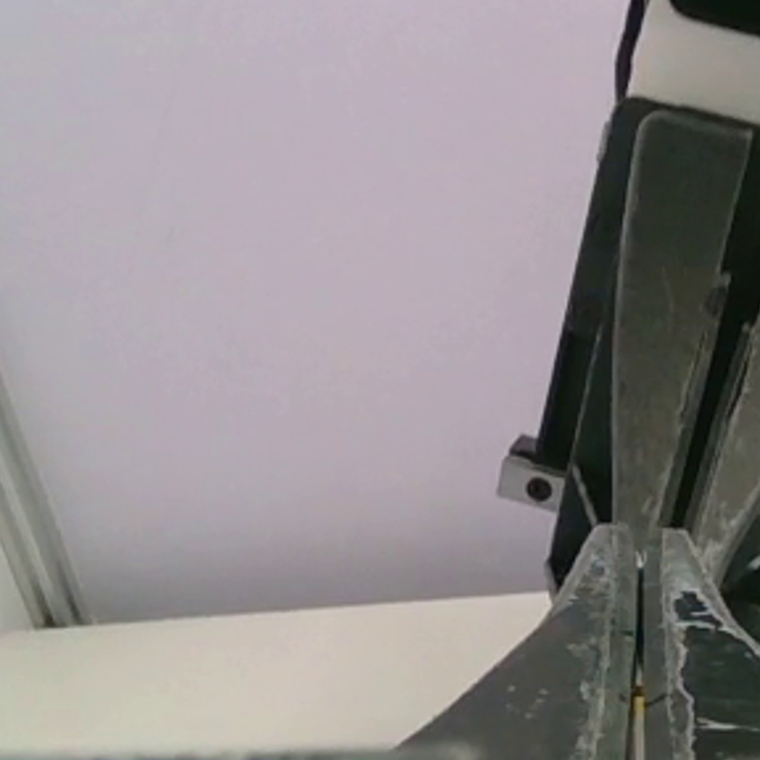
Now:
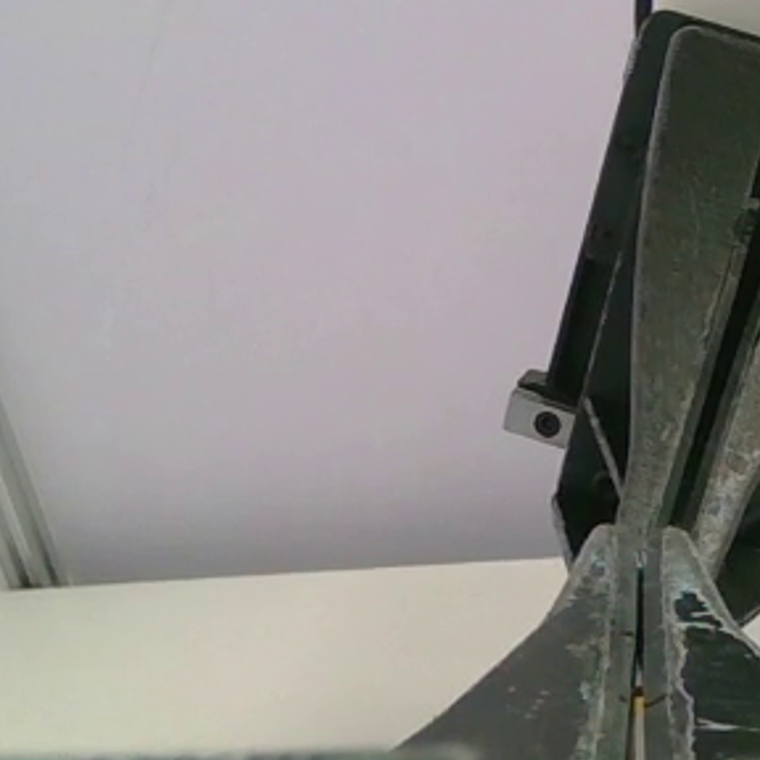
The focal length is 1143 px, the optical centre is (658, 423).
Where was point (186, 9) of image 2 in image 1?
[202, 57]
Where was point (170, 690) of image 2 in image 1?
[190, 725]
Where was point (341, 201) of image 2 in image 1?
[355, 241]
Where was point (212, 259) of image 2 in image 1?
[229, 300]
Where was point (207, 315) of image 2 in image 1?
[224, 354]
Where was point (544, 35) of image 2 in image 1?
[551, 76]
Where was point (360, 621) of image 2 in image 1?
[376, 654]
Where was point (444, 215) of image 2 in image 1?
[455, 252]
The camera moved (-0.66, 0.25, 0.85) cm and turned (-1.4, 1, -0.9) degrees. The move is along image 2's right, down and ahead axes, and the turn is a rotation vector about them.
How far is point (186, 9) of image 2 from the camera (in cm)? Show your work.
In image 1: (202, 57)
Lens distortion: small
Without the rotation = (202, 57) rotated by (1.4, -1, 0.9) degrees = (181, 16)
Shift in y = 16 - 9 = 7 px, too small to triangulate
Depth ≈ 76.4 cm
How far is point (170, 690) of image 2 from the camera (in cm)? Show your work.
In image 1: (190, 725)
Lens distortion: small
Without the rotation = (190, 725) rotated by (1.4, -1, 0.9) degrees = (165, 690)
Shift in x = 165 - 170 = -5 px, too small to triangulate
Depth ≈ 72.2 cm
